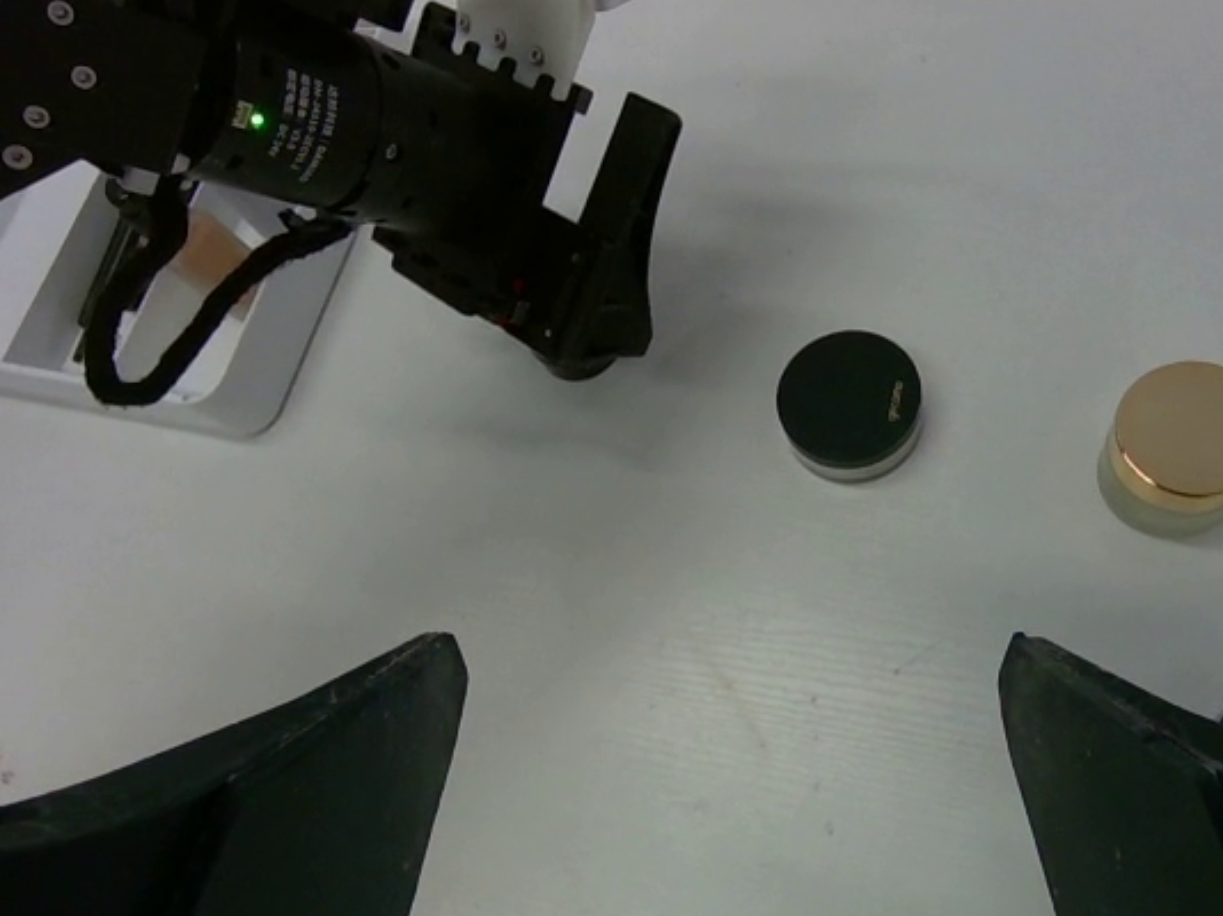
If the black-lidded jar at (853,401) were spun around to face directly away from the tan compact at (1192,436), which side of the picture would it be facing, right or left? left
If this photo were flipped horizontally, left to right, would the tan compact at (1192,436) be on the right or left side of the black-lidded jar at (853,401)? left
